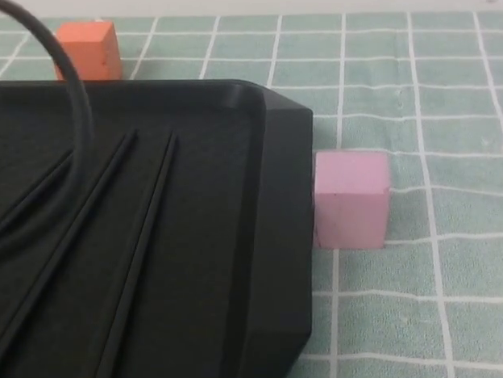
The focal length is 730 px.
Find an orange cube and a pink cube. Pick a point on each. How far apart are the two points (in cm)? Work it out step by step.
Orange cube: pixel (87, 48), depth ≈ 48.2 cm
Pink cube: pixel (352, 197), depth ≈ 35.1 cm
Gap across the image ≈ 19.3 cm
Depth gap = 48.2 − 35.1 = 13.1 cm
Straight-line distance = √(gap across the image² + depth gap²) = √(19.3² + 13.1²) = 23.3 cm
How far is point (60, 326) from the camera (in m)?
0.34
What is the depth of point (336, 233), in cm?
36.5
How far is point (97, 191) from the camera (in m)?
0.41
